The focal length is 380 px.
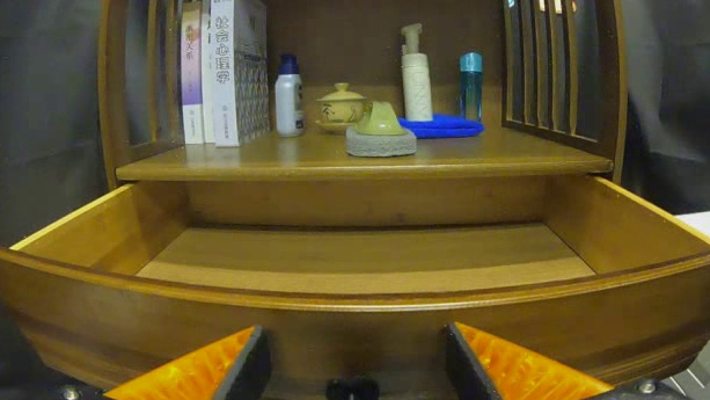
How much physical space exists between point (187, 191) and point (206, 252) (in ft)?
0.374

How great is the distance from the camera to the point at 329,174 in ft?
1.159

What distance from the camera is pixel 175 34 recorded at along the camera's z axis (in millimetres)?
448

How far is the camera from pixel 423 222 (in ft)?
1.592

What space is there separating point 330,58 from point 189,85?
26.7cm

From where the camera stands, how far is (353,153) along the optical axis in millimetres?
403

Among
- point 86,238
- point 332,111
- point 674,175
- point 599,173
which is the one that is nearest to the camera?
point 86,238

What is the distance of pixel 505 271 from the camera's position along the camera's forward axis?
0.367 meters

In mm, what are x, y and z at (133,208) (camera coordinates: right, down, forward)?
(-241, 14, 366)

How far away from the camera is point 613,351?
15.7 cm

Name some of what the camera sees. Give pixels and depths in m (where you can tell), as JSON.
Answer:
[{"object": "lidded ceramic cup", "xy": [341, 106], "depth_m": 0.546}, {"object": "grey sponge", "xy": [380, 135], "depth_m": 0.393}, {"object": "teal bottle", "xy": [469, 85], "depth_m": 0.557}, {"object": "countertop", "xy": [517, 153]}, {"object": "pump bottle", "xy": [417, 74], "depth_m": 0.562}, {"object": "blue cloth", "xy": [444, 126], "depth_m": 0.516}]

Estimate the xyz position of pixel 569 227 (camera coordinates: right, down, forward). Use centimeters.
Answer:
(25.3, 4.2, 39.8)

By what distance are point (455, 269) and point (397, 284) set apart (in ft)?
0.221

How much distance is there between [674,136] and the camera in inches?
32.67

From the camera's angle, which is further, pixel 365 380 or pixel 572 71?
pixel 572 71

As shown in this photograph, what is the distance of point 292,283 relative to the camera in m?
0.367

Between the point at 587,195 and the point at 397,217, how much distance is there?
0.774 ft

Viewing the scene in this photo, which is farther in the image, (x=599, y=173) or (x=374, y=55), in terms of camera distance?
(x=374, y=55)
